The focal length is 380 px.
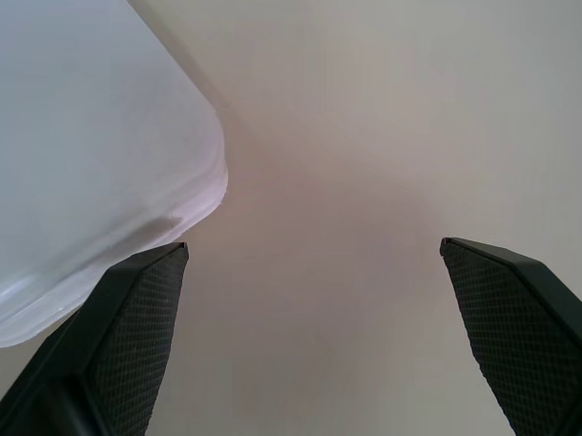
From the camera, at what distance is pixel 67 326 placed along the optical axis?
60 millimetres

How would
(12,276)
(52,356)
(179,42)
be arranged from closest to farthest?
(52,356)
(12,276)
(179,42)

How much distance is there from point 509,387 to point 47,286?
0.347 feet

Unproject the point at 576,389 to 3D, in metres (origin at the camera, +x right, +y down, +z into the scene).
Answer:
(0.044, 0.026, 0.057)

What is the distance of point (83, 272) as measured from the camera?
9.3cm

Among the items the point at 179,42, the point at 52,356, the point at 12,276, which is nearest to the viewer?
the point at 52,356

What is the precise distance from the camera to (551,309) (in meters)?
0.063

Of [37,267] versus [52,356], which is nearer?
[52,356]

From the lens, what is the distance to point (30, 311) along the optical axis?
0.092 m

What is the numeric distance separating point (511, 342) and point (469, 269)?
20mm

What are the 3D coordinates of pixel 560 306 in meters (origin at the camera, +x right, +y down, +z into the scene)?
(0.045, 0.015, 0.063)

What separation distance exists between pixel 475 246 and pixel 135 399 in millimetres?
78

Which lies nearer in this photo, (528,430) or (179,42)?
(528,430)

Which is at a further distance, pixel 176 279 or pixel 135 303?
pixel 176 279

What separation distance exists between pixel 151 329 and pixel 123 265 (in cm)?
1.4

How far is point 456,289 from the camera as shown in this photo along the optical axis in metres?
0.095

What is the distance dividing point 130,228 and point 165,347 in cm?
3.1

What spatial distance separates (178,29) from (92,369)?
0.389ft

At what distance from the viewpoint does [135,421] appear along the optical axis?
68 millimetres

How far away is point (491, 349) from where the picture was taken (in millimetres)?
79

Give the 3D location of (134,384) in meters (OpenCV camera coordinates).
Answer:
(-0.028, 0.030, 0.066)

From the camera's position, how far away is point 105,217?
0.092 metres

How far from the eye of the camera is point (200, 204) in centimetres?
10.5
